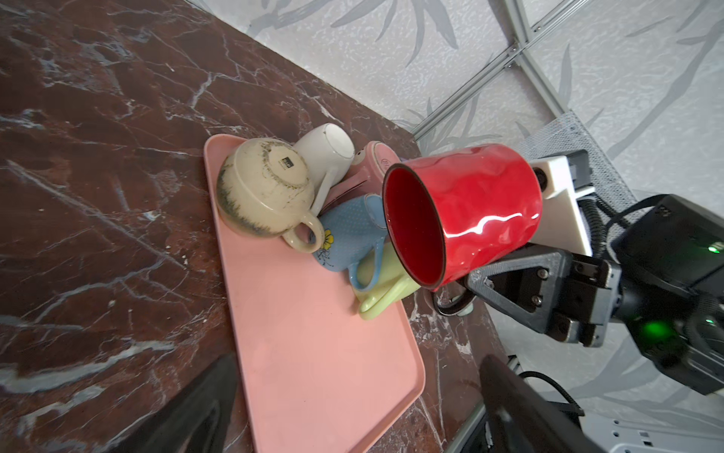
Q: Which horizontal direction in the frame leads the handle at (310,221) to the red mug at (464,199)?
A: right
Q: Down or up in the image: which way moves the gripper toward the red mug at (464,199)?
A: up
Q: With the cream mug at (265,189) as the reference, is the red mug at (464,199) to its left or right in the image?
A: right
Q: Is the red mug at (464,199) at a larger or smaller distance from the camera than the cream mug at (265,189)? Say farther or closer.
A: closer
